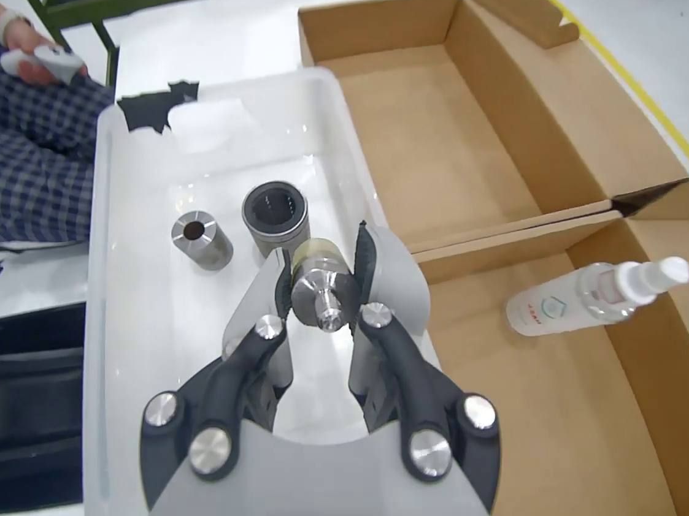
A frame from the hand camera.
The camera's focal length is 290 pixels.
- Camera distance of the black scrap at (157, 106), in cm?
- Measured from the camera, the black scrap at (157, 106) is 23.8cm away.
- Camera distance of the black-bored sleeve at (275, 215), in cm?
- Measured from the camera, the black-bored sleeve at (275, 215) is 26.4cm away.
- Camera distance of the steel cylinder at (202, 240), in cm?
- Measured from the camera, the steel cylinder at (202, 240) is 24.0cm away.
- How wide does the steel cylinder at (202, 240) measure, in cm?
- The width of the steel cylinder at (202, 240) is 3.6cm.
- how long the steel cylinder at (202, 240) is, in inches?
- Based on the photo, the length of the steel cylinder at (202, 240) is estimated at 2.3in.
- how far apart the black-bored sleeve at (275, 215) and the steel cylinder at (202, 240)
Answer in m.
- distance from the black-bored sleeve at (275, 215) to the steel cylinder at (202, 240) is roughly 0.064m
